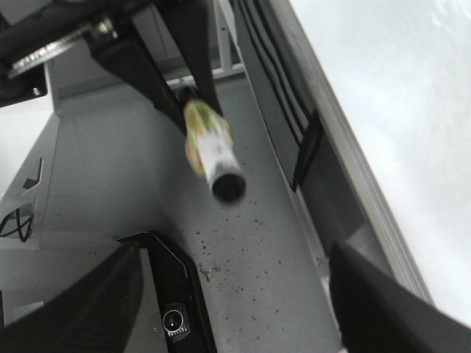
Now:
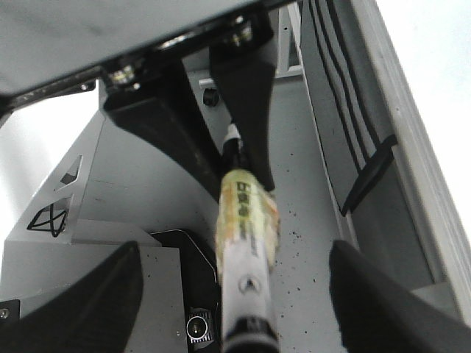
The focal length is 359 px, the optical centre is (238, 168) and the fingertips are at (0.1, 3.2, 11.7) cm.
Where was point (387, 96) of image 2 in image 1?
[303, 68]
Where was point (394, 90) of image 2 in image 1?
[306, 63]
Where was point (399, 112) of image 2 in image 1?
[313, 80]
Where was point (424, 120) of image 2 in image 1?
[331, 83]
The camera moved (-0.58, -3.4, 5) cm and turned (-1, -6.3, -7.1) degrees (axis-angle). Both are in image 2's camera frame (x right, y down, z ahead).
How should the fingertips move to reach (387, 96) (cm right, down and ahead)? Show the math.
Match in image 1: (303, 68)
Lens distortion: small
With the camera's turn undone = (303, 68) rotated by (1, 6.3, 7.1) degrees = (358, 70)
Parallax in x = 358 - 387 = -29 px
Pixels from centre = 358 - 238 = 120 px
Depth = (focal length * move right - pixels from centre * move ahead) / parallax = (359 * (-0.58) - 120 * 5) / (-29) = (-208.22 - 600) / (-29) = -808.22 / (-29) = 27.9 cm
Right of the camera = (x - centre x) * depth / focal length = (387 - 238) * 27.9 / 359 = 11.6 cm
Down from the camera = (y - centre y) * depth / focal length = (96 - 168) * 27.9 / 359 = -5.6 cm
Offset = (right, down, depth) - fingertips = (11.6, -5.6, 27.9) - (0.1, 3.2, 11.7) = (11.5, -8.8, 16.2) cm
Would closing now pinch that exact spot? no
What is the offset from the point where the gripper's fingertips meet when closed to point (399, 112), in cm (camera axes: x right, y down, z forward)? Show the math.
Match in image 1: (313, 80)
Lens distortion: small
With the camera's turn undone = (313, 80) rotated by (1, 6.3, 7.1) degrees = (367, 83)
Parallax in x = 367 - 399 = -32 px
Pixels from centre = 367 - 238 = 129 px
Depth = (focal length * move right - pixels from centre * move ahead) / parallax = (359 * (-0.58) - 129 * 5) / (-32) = (-208.22 - 645) / (-32) = -853.22 / (-32) = 26.7 cm
Right of the camera = (x - centre x) * depth / focal length = (399 - 238) * 26.7 / 359 = 12.0 cm
Down from the camera = (y - centre y) * depth / focal length = (112 - 168) * 26.7 / 359 = -4.2 cm
Offset = (right, down, depth) - fingertips = (12.0, -4.2, 26.7) - (0.1, 3.2, 11.7) = (11.9, -7.4, 15.0) cm
Would closing now pinch that exact spot? no
